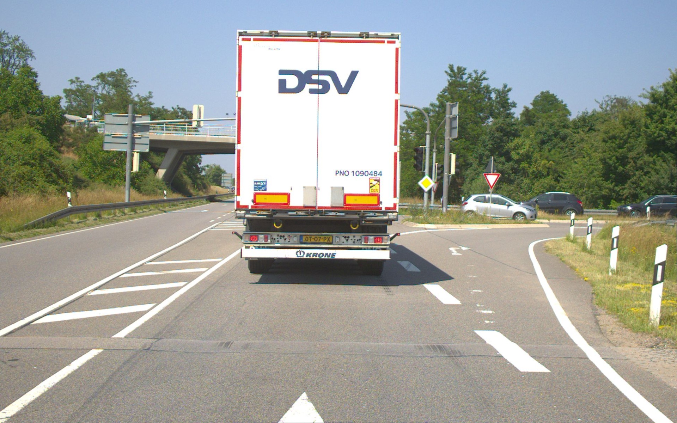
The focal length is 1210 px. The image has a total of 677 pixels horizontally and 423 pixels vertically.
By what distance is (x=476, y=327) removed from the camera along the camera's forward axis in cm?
1361

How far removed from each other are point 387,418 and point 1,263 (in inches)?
659

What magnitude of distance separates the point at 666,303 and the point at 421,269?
24.4ft

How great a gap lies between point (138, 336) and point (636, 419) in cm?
573

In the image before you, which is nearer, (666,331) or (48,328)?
(48,328)

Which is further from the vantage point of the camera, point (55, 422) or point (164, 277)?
point (164, 277)

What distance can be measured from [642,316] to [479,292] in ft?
12.1

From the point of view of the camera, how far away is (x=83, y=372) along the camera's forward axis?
32.1ft

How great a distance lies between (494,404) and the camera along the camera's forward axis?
8704 millimetres

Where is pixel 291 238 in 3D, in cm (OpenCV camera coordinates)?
(-78, 54, 2104)

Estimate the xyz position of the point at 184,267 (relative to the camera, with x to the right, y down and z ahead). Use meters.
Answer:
(-2.85, 1.12, 22.78)

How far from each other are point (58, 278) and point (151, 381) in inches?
412

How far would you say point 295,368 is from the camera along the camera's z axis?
33.3 feet

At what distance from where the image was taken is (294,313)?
49.0 feet

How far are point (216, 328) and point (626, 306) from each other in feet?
19.7

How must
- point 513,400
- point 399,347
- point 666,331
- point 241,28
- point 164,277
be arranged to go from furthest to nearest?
1. point 164,277
2. point 241,28
3. point 666,331
4. point 399,347
5. point 513,400

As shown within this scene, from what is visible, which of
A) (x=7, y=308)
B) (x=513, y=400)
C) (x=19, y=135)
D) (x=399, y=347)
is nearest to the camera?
(x=513, y=400)

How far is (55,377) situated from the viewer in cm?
949

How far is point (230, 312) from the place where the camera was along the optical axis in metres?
14.9

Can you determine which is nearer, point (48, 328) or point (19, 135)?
point (48, 328)

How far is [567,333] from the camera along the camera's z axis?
43.6 feet

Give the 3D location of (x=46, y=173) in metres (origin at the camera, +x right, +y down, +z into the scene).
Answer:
(-14.48, -1.69, 60.24)

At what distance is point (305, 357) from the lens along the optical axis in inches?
430
